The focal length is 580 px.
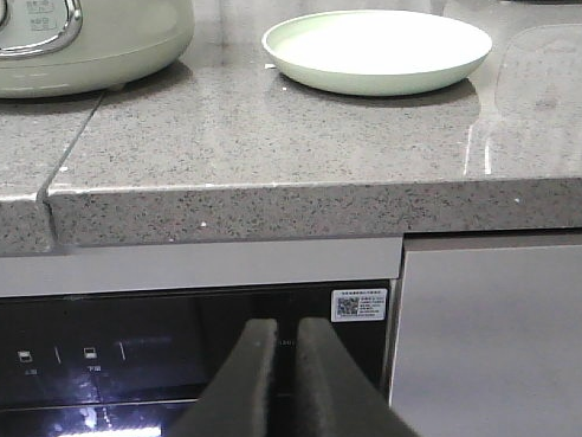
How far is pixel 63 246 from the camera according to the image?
1.257ft

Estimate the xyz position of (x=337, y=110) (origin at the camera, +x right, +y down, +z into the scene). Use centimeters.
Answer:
(3.6, -8.3, 45.3)

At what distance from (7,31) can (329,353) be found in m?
0.394

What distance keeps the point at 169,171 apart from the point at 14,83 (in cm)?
15.6

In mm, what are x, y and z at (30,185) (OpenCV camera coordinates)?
(-157, -20, 356)

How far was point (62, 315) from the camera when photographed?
41.3 centimetres

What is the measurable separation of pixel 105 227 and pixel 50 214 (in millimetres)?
33

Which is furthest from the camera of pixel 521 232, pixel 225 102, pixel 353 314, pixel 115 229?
pixel 225 102

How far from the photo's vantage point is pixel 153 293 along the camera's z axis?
41.0 centimetres

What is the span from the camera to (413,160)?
1.246 feet

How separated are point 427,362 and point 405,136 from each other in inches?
6.97

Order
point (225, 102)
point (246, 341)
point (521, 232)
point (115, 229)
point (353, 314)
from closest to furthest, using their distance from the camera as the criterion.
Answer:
1. point (246, 341)
2. point (115, 229)
3. point (521, 232)
4. point (353, 314)
5. point (225, 102)

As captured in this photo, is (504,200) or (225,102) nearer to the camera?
(504,200)

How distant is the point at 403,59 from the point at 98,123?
27.5 centimetres

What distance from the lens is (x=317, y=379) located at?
0.092m

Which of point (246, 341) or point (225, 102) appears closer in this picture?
point (246, 341)

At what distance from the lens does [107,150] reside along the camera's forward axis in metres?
0.397

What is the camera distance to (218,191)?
35.5 cm

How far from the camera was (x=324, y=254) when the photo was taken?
0.398 metres

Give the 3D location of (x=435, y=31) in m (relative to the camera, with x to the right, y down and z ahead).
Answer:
(0.137, -0.176, 0.558)

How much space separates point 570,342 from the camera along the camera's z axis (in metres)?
0.450

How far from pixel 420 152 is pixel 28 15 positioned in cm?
28.1

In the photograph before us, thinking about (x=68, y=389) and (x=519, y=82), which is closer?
(x=68, y=389)
